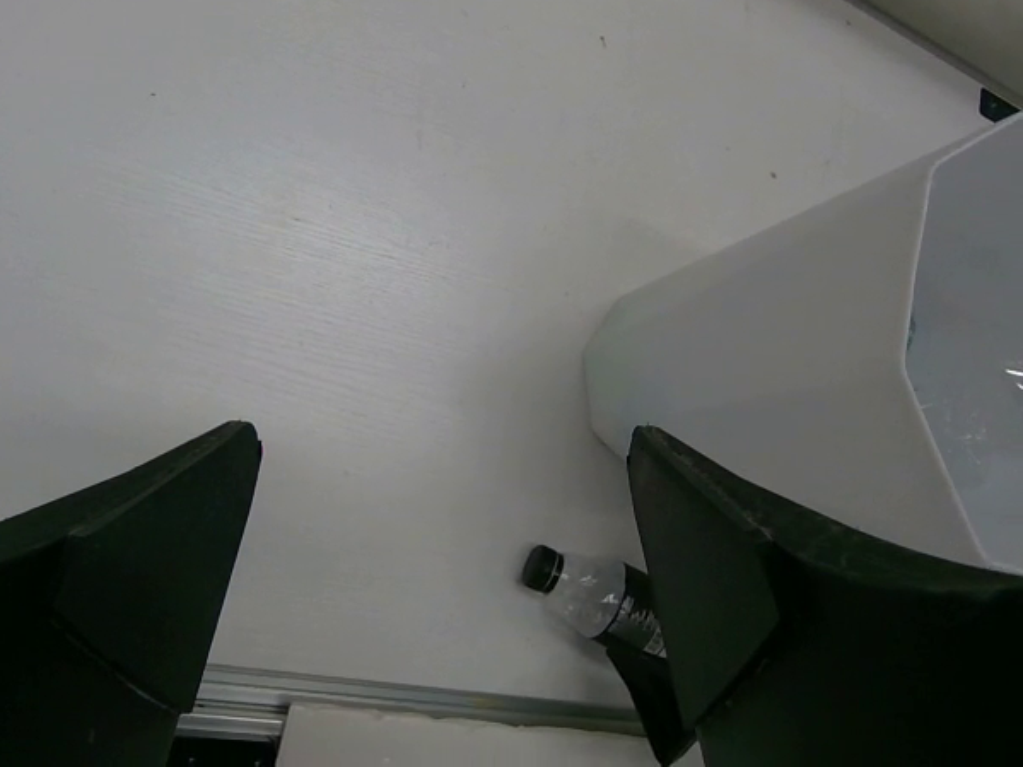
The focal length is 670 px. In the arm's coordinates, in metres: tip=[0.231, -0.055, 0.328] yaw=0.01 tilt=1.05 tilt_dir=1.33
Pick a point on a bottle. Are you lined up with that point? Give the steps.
Bottle: at (586, 586)
Spot straight below the gripper: (266, 438)
Gap right in the picture ≈ 0.238 m
Gap up in the picture ≈ -0.112 m
Picture right, in the arm's axes = (cos(yaw), sin(yaw)) = (cos(0.01), sin(0.01)) = (1.000, 0.010)
Picture up, in the arm's axes = (-sin(yaw), cos(yaw)) = (-0.010, 1.000)
Move = gap right · picture right + gap up · picture up = 0.238 · (1.000, 0.010) + (-0.112) · (-0.010, 1.000) = (0.239, -0.110) m
New position = tip + move = (0.231, -0.055) + (0.239, -0.110) = (0.470, -0.165) m
Length of the move = √(0.239² + (-0.110)²) = 0.263 m
Lined up (within 0.02 m)? 0.263 ≥ 0.02, so no
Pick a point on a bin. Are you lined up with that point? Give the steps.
Bin: at (767, 392)
Spot straight below the gripper: (266, 438)
Gap right in the picture ≈ 0.209 m
Gap up in the picture ≈ 0.023 m
Picture right, in the arm's axes = (cos(yaw), sin(yaw)) = (cos(0.01), sin(0.01)) = (1.000, 0.010)
Picture up, in the arm's axes = (-sin(yaw), cos(yaw)) = (-0.010, 1.000)
Move = gap right · picture right + gap up · picture up = 0.209 · (1.000, 0.010) + 0.023 · (-0.010, 1.000) = (0.209, 0.025) m
New position = tip + move = (0.231, -0.055) + (0.209, 0.025) = (0.440, -0.030) m
Length of the move = √(0.209² + 0.025²) = 0.210 m
Lined up (within 0.02 m)? 0.210 ≥ 0.02, so no
